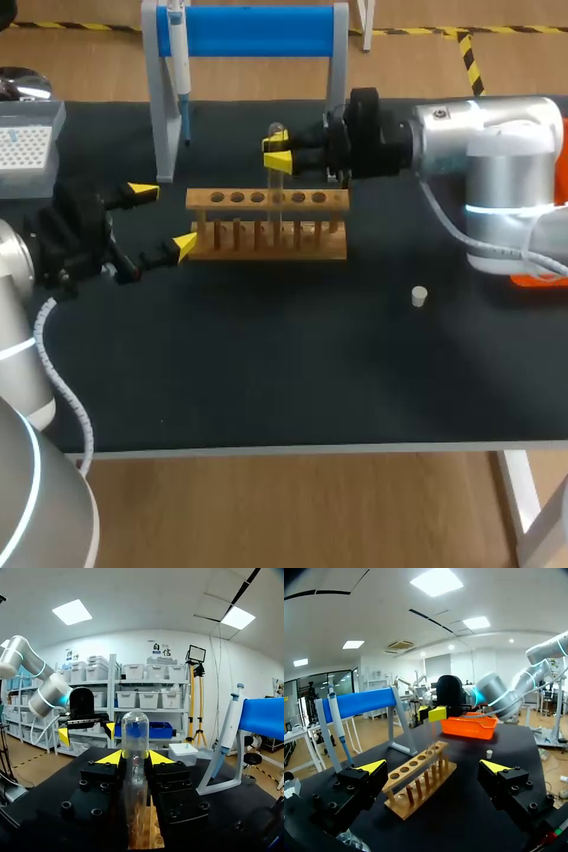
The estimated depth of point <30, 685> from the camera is 6.8 ft.
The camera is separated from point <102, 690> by 7.5 ft.
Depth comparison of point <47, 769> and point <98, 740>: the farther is point <98, 740>.
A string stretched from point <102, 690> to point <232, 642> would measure 11.0 ft.
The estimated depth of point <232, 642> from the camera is 7.2 ft.
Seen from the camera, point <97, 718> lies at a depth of 1.0 ft.
